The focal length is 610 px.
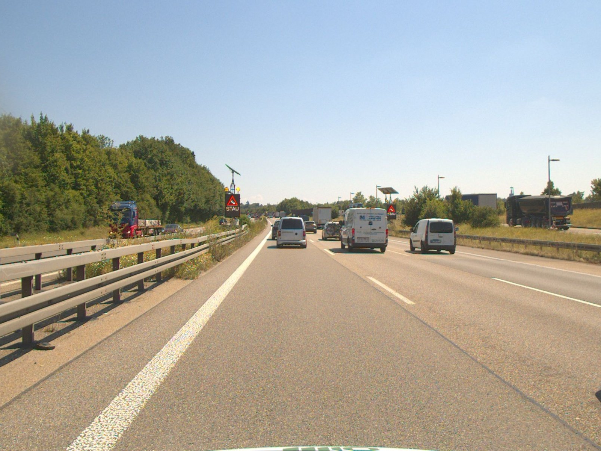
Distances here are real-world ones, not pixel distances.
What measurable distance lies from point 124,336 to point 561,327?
250 inches

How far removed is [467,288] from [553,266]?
9770 mm

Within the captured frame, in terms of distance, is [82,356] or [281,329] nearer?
[82,356]

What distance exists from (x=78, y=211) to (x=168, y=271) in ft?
222

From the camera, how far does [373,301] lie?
11.9 meters

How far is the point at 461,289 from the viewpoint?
1427 cm

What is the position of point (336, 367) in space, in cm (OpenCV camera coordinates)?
(38, 144, 650)

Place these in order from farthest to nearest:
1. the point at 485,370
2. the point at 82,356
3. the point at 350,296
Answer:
the point at 350,296 → the point at 82,356 → the point at 485,370

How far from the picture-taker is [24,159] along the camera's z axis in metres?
65.6

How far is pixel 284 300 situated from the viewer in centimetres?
1195

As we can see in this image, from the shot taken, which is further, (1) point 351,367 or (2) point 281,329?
(2) point 281,329

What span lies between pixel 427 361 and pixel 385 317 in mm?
3166

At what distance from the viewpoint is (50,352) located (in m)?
7.20

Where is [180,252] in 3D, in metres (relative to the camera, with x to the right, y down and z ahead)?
(-3.74, 0.79, 18.83)

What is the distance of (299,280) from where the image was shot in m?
16.0

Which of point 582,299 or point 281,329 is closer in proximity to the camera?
point 281,329

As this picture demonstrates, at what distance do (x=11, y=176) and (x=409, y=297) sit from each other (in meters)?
60.4

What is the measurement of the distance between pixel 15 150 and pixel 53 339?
212 ft

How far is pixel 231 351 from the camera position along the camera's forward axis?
7.27 m

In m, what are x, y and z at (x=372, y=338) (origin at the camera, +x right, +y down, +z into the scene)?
(0.97, 1.43, 8.14)

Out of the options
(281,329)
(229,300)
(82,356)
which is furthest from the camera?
(229,300)

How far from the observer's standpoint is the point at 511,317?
1006cm

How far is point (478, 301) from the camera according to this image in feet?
39.9
